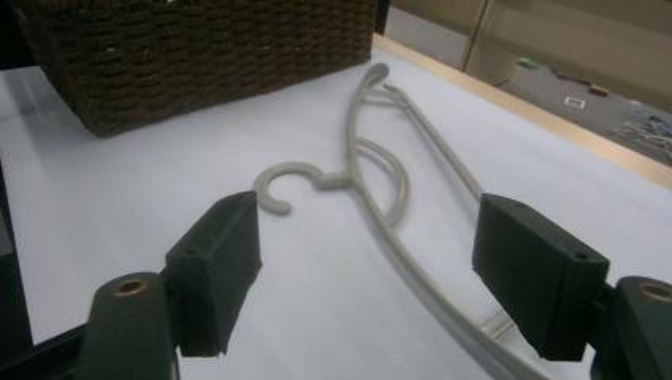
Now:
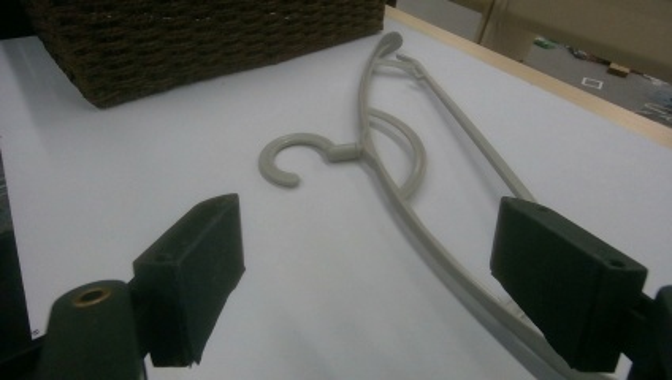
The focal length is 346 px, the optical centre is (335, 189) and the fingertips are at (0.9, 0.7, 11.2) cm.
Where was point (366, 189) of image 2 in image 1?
[354, 216]
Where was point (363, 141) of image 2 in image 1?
[351, 170]
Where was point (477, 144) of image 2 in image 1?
[458, 172]
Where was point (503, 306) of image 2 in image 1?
[479, 328]
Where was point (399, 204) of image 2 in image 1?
[384, 230]
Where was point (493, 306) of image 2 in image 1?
[470, 328]
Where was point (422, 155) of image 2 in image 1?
[406, 183]
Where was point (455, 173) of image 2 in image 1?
[437, 200]
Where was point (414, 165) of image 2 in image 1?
[398, 192]
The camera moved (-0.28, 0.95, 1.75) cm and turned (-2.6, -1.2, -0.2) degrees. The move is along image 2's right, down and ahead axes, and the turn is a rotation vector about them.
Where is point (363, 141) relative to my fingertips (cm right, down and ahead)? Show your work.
Same point in image 1: (351, 170)
Lens distortion: small
Without the rotation = (351, 170) rotated by (2.6, 1.2, 0.2) degrees = (358, 154)
Parallax in y = 154 − 141 = 13 px
Pixels from centre = 154 − 189 = -35 px
Depth = (focal length × move down − pixels from centre × move ahead) ÷ parallax = (346 × 0.95 − (-35) × 1.75) ÷ 13 = (328.7 − (-61.25)) ÷ 13 = 389.95 ÷ 13 = 30.0 cm
Right of the camera = (x − centre x) × depth ÷ focal length = (363 − 335) × 30.0 ÷ 346 = 2.4 cm
Down from the camera = (y − centre y) × depth ÷ focal length = (141 − 189) × 30.0 ÷ 346 = -4.2 cm
Offset = (right, down, depth) − fingertips = (2.4, -4.2, 30.0) − (0.9, 0.7, 11.2) = (1.5, -4.9, 18.8) cm
Between the fingers? no
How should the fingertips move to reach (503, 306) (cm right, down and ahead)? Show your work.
Same point in image 1: (479, 328)
Lens distortion: small
Without the rotation = (479, 328) rotated by (2.6, 1.2, 0.2) degrees = (485, 312)
Parallax in x = 485 − 503 = -18 px
Pixels from centre = 485 − 335 = 150 px
Depth = (focal length × move right − pixels from centre × move ahead) ÷ parallax = (346 × (-0.28) − 150 × 1.75) ÷ (-18) = (-96.88 − 262.5) ÷ (-18) = -359.38 ÷ (-18) = 20.0 cm
Right of the camera = (x − centre x) × depth ÷ focal length = (503 − 335) × 20.0 ÷ 346 = 9.7 cm
Down from the camera = (y − centre y) × depth ÷ focal length = (306 − 189) × 20.0 ÷ 346 = 6.8 cm
Offset = (right, down, depth) − fingertips = (9.7, 6.8, 20.0) − (0.9, 0.7, 11.2) = (8.8, 6.1, 8.8) cm
Between the fingers? no
